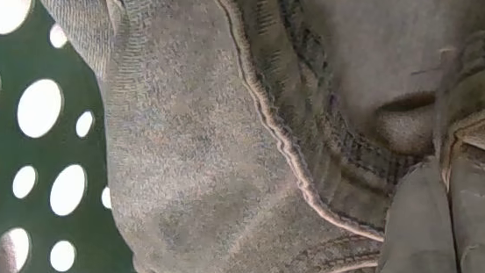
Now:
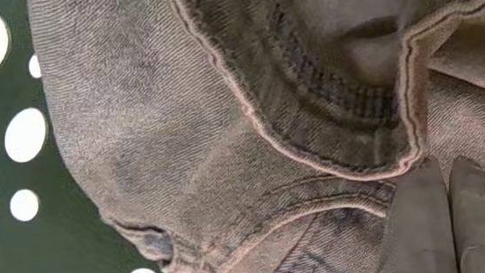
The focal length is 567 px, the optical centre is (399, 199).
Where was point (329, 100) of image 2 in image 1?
[366, 169]
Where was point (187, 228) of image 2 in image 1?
out of view
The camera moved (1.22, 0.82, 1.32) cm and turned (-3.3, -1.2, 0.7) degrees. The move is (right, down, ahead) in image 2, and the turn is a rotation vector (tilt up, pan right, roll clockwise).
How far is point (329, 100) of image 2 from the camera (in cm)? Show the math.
Same point in image 1: (366, 169)
Lens distortion: small
Without the rotation = (366, 169) rotated by (3.3, 1.2, -0.7) degrees = (377, 136)
Disparity in x = 377 - 329 = 48 px
Pixels from centre = 377 - 399 = -22 px
Depth = (focal length × move right - pixels from centre × move ahead) / disparity = (567 × 1.22 - (-22) × 1.32) / 48 = (691.74 - (-29.04)) / 48 = 720.78 / 48 = 15.0 cm
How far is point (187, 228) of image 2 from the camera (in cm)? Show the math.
Same point in image 1: out of view, so can't triangulate
Depth ≈ 17.2 cm
